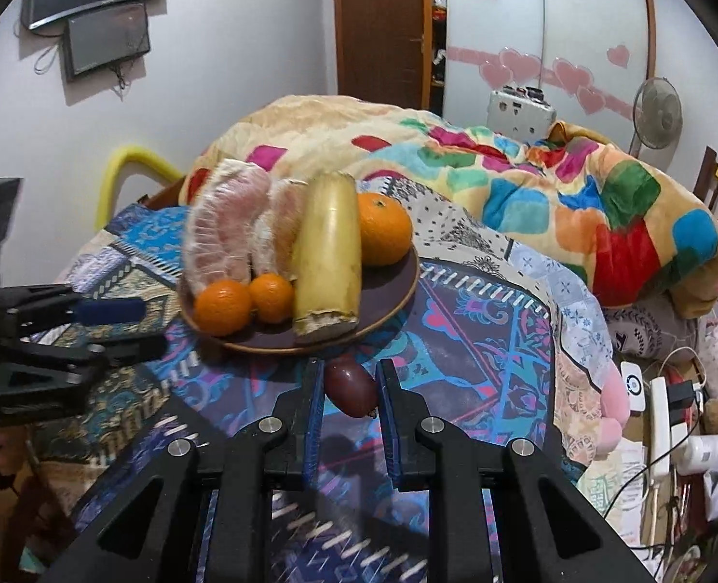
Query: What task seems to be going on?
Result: The gripper seems to be moving a small dark red fruit to or from the plate of fruit.
Query: Please compute the straight-line distance between the spot at column 243, row 307 and the dark fruit at pixel column 351, row 387. (Unit: cm)
Result: Taking depth into account, the spot at column 243, row 307 and the dark fruit at pixel column 351, row 387 are 8.9 cm apart.
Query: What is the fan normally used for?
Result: It is used to blow air and keep people cool.
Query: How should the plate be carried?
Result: Keep it level so nothing rolls off.
